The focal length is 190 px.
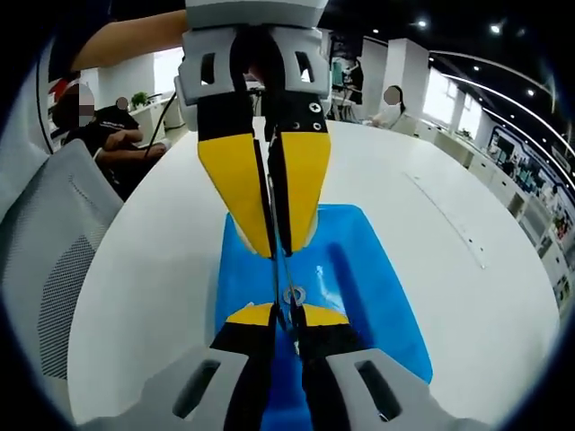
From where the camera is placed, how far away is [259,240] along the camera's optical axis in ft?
0.227

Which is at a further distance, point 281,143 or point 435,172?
point 435,172

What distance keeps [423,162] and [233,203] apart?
0.636m

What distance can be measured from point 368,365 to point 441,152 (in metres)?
1.079

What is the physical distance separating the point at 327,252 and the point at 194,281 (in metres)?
0.138

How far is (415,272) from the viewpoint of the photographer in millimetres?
182

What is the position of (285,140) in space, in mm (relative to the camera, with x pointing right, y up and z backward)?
(-1, 30, -68)

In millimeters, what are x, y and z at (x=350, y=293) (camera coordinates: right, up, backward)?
(57, -68, -160)

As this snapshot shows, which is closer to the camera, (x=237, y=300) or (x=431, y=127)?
(x=237, y=300)

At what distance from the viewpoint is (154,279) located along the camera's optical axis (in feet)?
0.500

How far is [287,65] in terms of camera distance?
7.0 centimetres

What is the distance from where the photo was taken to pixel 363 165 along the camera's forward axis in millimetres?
383

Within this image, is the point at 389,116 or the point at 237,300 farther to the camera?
the point at 389,116

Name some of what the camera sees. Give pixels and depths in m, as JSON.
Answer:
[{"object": "container", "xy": [368, 287], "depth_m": 0.144}]

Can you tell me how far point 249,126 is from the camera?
0.213ft

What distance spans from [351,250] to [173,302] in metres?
0.177

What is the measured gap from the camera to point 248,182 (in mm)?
66

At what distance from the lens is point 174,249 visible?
0.607 feet
